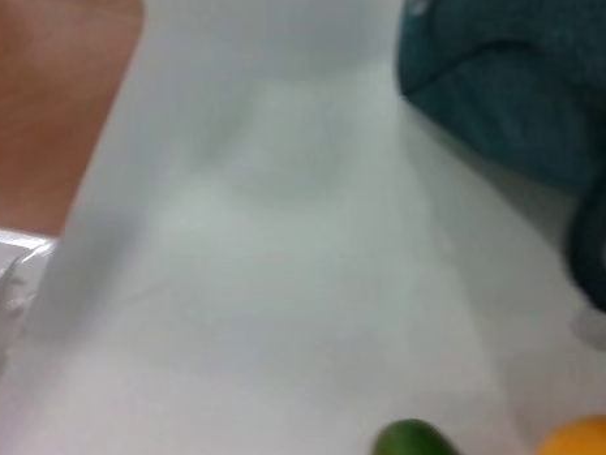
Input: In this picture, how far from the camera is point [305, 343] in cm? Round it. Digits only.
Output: 31
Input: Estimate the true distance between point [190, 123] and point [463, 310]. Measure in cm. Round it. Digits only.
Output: 15
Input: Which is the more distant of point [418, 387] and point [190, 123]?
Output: point [190, 123]
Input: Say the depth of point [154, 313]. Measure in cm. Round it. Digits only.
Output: 32
